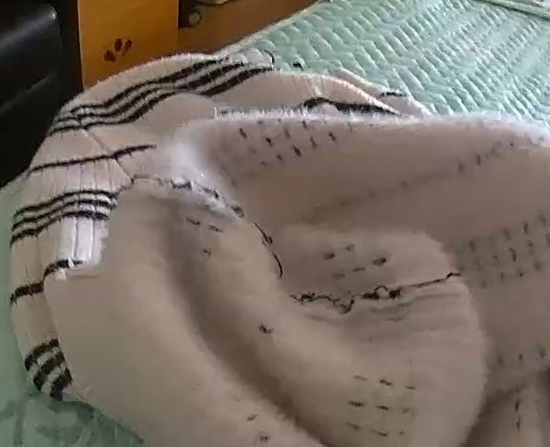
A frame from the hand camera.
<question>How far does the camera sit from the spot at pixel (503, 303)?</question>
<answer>24.1 cm</answer>
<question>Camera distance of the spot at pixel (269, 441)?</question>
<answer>19.2 cm</answer>
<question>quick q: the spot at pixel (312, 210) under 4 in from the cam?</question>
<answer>nope</answer>
